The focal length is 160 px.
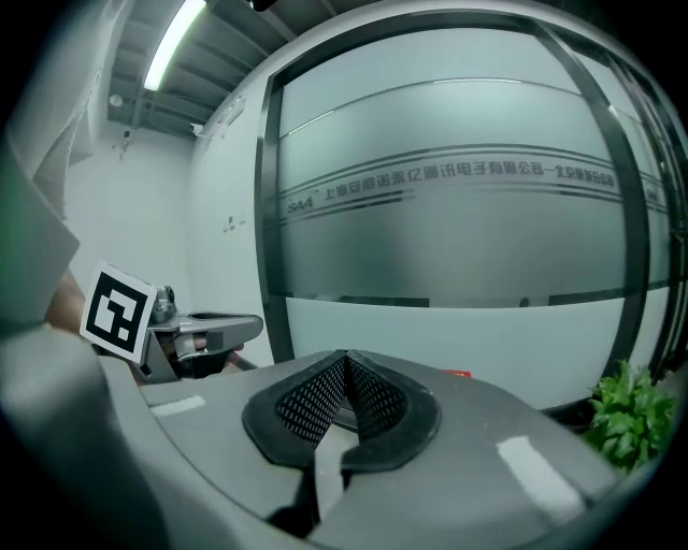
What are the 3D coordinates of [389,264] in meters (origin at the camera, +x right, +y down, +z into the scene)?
(0.181, -0.028, 0.668)

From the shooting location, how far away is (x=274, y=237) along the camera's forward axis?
893mm

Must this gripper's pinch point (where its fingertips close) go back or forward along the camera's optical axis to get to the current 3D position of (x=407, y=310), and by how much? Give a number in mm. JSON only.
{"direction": "forward", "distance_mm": 542}

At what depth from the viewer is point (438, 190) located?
0.553 metres

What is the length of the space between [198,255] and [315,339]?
1.635 meters

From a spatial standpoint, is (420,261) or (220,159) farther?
(220,159)

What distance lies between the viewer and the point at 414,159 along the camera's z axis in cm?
57.2

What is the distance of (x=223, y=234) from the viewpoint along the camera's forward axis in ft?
3.603

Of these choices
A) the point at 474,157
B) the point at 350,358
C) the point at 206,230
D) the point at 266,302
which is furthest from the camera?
the point at 206,230

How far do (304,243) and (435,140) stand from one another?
788mm

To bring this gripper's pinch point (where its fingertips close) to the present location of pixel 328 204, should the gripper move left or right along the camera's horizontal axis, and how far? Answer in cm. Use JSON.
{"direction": "left", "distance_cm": 8.2}

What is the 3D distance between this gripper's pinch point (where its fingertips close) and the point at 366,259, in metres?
0.619

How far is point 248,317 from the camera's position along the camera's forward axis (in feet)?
0.546

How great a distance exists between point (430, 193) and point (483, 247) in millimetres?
292

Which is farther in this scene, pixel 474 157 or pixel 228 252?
pixel 228 252

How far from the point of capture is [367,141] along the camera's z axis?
64.0 centimetres

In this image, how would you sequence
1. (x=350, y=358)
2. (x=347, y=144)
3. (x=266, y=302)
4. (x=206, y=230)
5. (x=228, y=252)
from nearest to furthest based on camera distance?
(x=350, y=358) < (x=347, y=144) < (x=266, y=302) < (x=228, y=252) < (x=206, y=230)

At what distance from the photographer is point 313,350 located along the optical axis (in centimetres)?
88.9

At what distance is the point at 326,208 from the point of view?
76.6cm

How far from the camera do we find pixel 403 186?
1.991 feet

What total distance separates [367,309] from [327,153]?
814 millimetres

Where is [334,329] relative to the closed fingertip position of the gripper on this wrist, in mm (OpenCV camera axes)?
(-54, 246, 704)

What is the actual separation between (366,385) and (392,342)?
687 mm

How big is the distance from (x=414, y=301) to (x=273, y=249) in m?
0.788

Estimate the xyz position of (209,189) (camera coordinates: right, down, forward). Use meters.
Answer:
(-1.348, -0.804, 1.210)

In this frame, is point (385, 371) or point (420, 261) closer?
point (385, 371)

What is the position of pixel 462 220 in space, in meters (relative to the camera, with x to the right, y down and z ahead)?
(0.444, -0.194, 0.530)
